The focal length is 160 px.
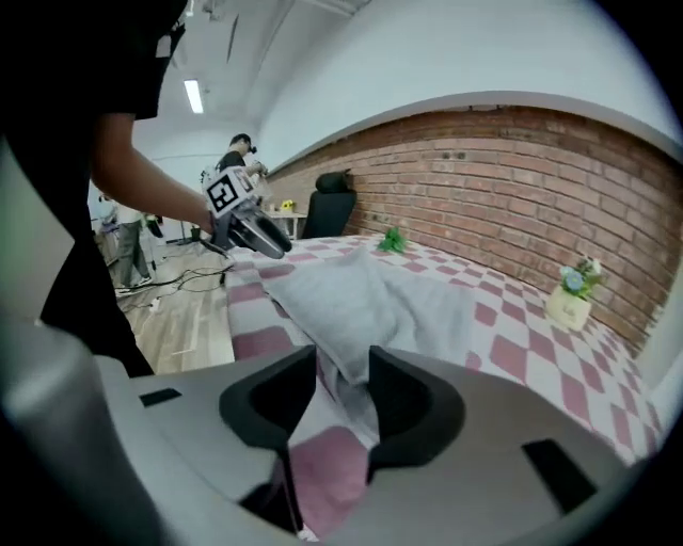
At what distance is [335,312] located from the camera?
0.766 feet

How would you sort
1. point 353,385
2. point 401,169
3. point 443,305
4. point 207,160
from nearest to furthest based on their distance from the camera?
point 353,385, point 443,305, point 401,169, point 207,160

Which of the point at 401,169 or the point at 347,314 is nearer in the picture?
the point at 347,314

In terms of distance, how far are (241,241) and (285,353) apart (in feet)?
0.901

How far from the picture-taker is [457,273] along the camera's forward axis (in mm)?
435

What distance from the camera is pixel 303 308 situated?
0.237 meters

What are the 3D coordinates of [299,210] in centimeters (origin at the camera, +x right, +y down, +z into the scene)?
(-54.3, -74.8, 195.5)

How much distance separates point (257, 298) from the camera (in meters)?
0.249

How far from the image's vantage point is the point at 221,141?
2.721 meters

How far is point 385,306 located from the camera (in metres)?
0.255

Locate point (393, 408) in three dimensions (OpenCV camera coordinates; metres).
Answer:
(0.029, 0.080, 0.073)

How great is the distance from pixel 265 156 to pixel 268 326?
12.081ft

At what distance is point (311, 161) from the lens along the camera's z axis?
1.542m

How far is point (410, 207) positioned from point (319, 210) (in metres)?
0.704

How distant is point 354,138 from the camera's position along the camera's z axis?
39.16 inches

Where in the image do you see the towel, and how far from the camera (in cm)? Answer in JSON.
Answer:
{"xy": [369, 293], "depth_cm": 28.8}

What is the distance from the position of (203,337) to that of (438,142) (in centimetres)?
189.2

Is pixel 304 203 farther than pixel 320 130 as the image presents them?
Yes
